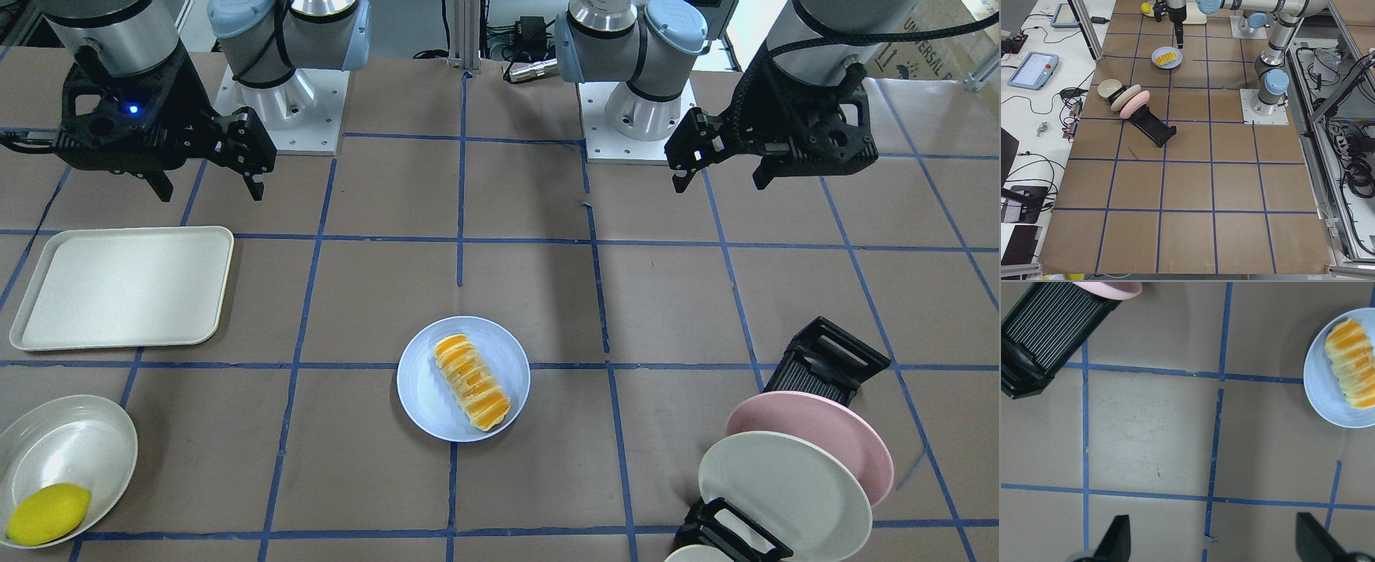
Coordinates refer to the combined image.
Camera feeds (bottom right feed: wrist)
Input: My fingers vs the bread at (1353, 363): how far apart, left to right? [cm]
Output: Something like 24.7cm to the right.
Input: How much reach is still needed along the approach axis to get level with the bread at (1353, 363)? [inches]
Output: Still 11.3in.
